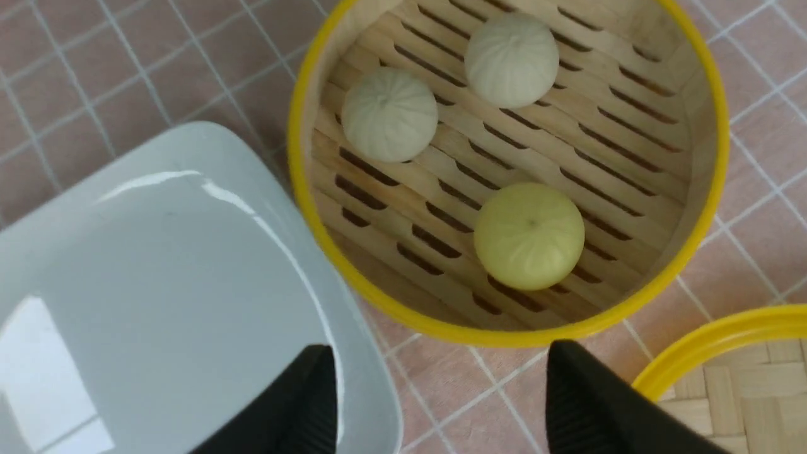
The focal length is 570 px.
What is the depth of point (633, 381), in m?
0.31
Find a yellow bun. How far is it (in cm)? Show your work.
Pixel: (529, 235)
Edges: (477, 221), (582, 252)
Size in the image = √((582 − 477)² + (252 − 221)²) = 109 px
True size ≈ 5.2 cm
Distance from the camera = focal length × true size / size in the image = 570 × 5.2 / 109 = 27.2 cm
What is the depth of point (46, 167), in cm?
35.4
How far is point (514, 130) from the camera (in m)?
0.32
